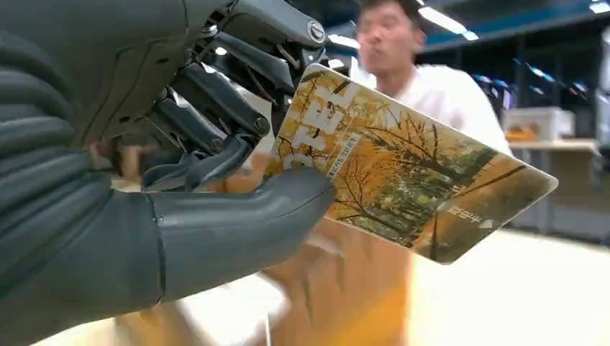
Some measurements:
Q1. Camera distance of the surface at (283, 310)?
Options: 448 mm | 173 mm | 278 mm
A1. 173 mm

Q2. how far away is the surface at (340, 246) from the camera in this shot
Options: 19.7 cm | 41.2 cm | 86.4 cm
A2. 19.7 cm

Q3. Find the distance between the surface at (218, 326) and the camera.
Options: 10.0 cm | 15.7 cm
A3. 15.7 cm

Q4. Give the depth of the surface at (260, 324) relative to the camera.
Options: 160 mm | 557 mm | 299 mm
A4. 160 mm

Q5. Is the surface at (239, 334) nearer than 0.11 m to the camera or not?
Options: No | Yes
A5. No

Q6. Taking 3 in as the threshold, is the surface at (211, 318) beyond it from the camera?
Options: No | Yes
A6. Yes

